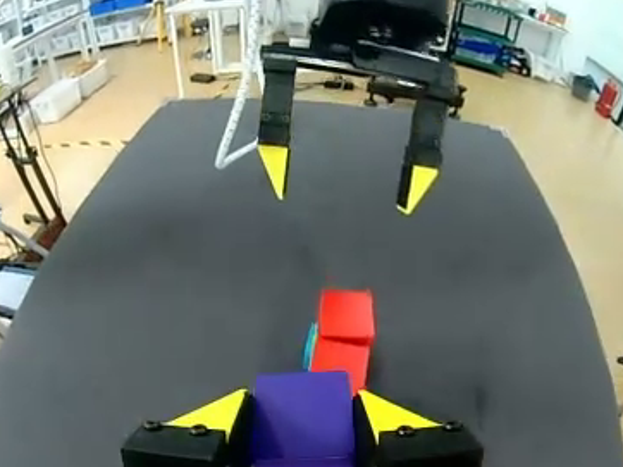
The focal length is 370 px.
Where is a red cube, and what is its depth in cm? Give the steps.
Position in the image: (345, 319)
Opposite edges: (319, 317), (372, 317)
Size in pixels = 372 − 319 = 53 px
Physical size ≈ 3.0 cm
Depth = focal length × physical size ÷ size in pixels = 370 × 3.0 ÷ 53 = 20.9 cm
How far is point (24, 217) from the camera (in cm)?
143.9
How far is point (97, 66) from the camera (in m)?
2.502
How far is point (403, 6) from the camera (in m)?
0.141
